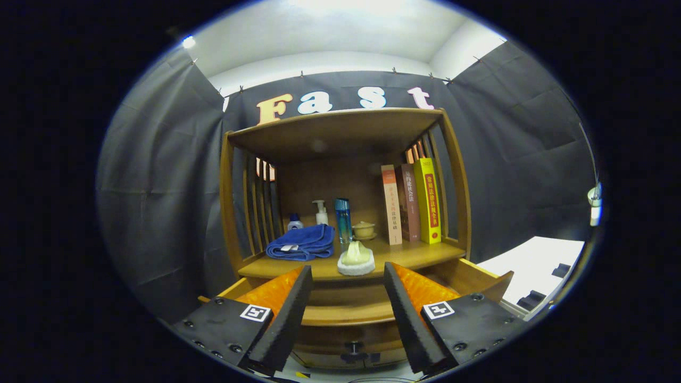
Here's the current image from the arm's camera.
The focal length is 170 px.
Input: I need to know: is point (370, 86) nearer the camera than point (372, 131) is? Reply YES or NO.
Output: NO
Input: i need the depth for point (274, 205)
Reply in plain English.
Output: The distance between the lens and point (274, 205) is 67.9 cm.
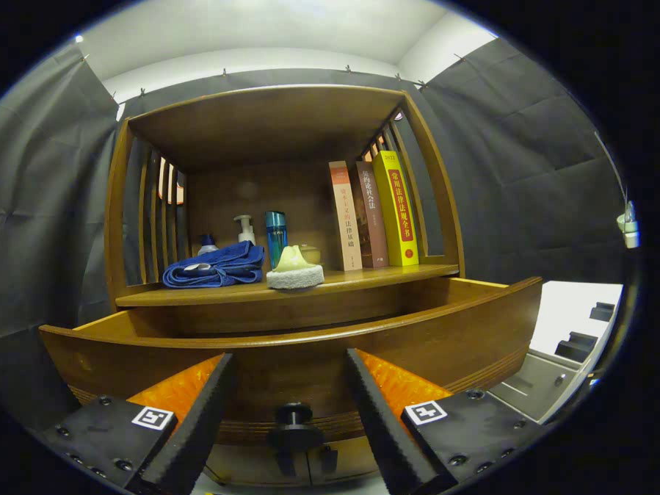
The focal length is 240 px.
Input: I need to know: is point (410, 187) nearer the camera than point (211, 275) is? Reply YES or NO.
Output: NO
Input: i need the depth for point (351, 145)
Reply in plain English.
Output: The distance between the lens and point (351, 145) is 66.8 cm.
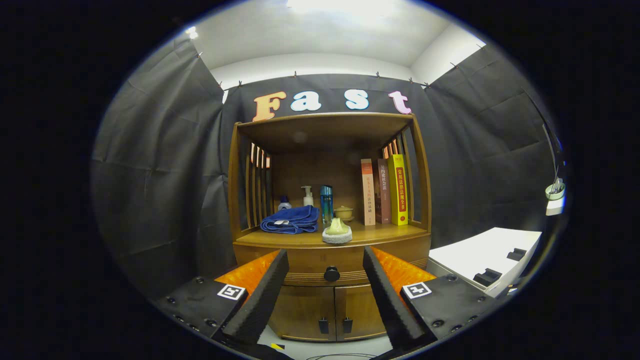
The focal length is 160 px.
Input: I need to know: is point (441, 161) nearer the camera than point (286, 136) is? Reply YES or NO.
Output: NO
Input: i need the depth for point (409, 107)
Reply in plain English.
Output: The distance between the lens and point (409, 107) is 122.4 cm.
